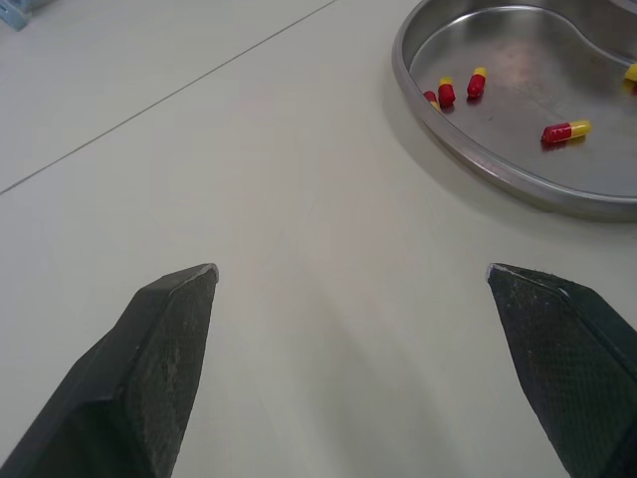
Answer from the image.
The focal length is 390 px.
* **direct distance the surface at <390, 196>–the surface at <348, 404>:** 0.099 m
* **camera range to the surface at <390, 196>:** 0.195 m
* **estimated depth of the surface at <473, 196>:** 0.184 m
